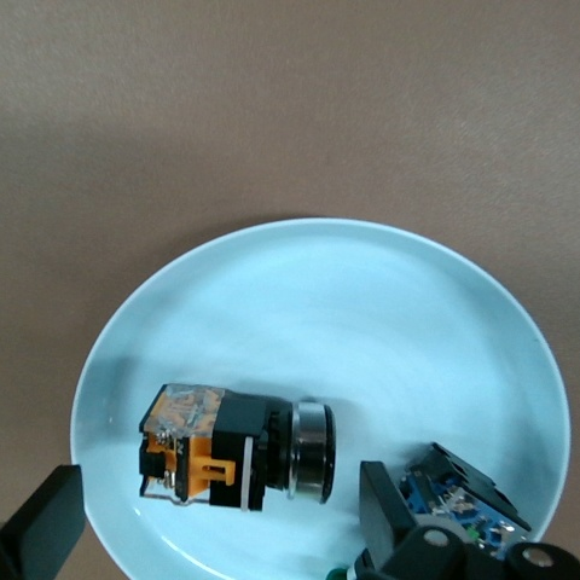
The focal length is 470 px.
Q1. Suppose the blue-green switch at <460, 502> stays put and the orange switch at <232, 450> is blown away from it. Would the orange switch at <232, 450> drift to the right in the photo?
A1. no

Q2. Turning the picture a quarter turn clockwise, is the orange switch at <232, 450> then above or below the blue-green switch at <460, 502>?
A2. above

